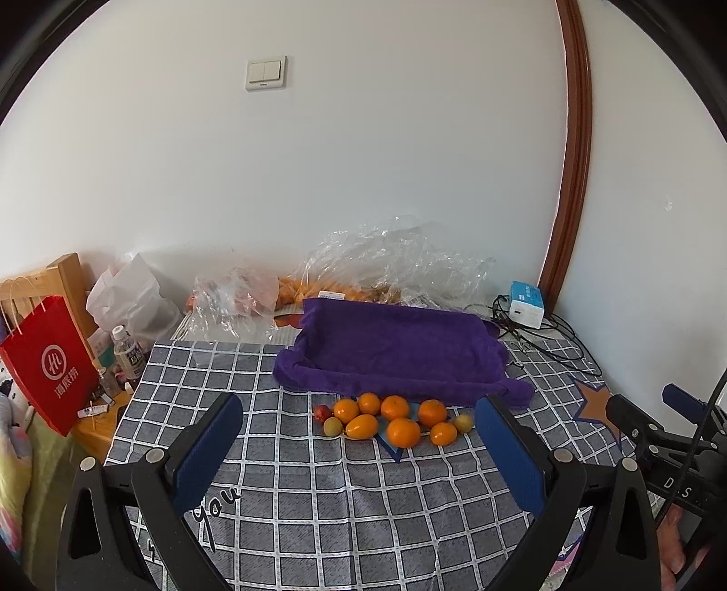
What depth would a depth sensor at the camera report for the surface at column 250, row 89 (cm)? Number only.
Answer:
41.6
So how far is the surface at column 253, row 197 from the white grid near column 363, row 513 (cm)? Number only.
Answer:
61.3
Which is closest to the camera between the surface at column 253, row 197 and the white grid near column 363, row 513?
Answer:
white grid near column 363, row 513
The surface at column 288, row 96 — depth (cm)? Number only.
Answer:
44.0
